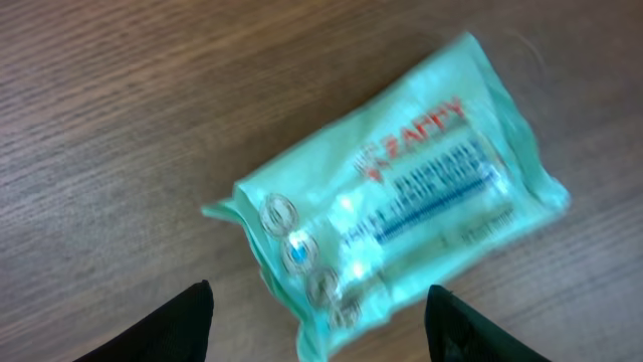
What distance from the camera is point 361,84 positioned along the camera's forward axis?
0.137 m

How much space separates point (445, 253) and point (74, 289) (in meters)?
0.150

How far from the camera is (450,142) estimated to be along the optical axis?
0.119 metres

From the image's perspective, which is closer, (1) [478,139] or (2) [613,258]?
(1) [478,139]

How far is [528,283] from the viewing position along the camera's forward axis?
149mm

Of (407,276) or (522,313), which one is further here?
(522,313)

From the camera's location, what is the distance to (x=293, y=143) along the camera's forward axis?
136 millimetres

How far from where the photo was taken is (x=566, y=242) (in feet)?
0.491

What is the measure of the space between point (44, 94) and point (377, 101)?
0.432 ft

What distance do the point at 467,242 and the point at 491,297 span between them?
0.046 meters

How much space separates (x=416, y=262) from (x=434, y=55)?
81mm

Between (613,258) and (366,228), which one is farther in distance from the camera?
(613,258)

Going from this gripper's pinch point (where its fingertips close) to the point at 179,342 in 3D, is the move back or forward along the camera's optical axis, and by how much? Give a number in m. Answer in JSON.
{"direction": "back", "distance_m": 0.020}

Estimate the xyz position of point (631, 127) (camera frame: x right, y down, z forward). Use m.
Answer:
(0.144, -0.024, 0.149)

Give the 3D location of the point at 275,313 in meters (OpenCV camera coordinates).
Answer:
(-0.019, 0.058, 0.141)

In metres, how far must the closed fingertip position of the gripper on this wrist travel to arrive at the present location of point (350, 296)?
0.030

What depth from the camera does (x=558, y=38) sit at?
143 mm

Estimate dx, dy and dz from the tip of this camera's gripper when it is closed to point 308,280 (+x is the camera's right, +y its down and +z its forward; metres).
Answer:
(-0.003, 0.002, 0.026)

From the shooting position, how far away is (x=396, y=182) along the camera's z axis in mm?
118

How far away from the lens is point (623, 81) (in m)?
0.147

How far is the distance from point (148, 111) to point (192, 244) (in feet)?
0.189

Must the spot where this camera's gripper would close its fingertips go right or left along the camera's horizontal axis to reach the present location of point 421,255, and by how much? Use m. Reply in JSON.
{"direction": "right", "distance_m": 0.039}

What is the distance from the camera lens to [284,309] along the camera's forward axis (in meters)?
0.142

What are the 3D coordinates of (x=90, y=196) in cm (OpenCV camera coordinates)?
(-9.3, 0.7, 13.2)

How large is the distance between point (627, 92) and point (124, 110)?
0.723ft
